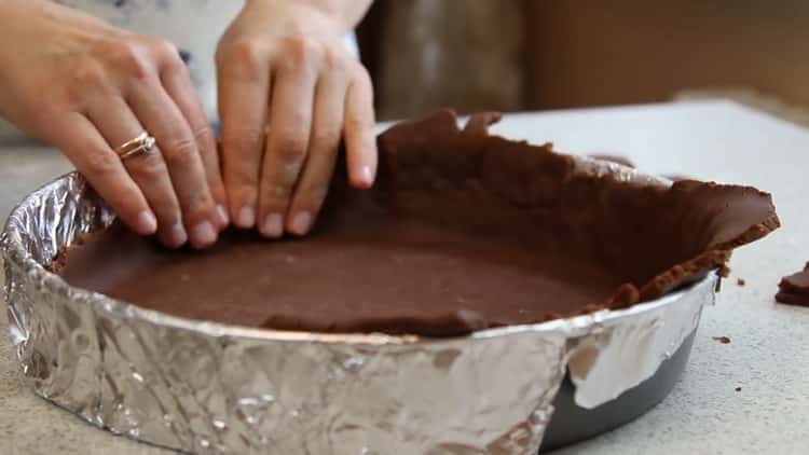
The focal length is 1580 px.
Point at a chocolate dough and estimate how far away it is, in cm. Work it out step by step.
Pixel: (446, 242)
Endpoints: (68, 279), (775, 215)
Size in the image = √((775 − 68)² + (279 − 215)²) = 710 px
Physical size ≈ 27.0 cm
Distance = focal length × physical size / size in the image = 1580 × 27.0 / 710 = 60.1 cm
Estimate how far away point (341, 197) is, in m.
0.652
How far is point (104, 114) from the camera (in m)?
0.580
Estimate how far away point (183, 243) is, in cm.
61.2
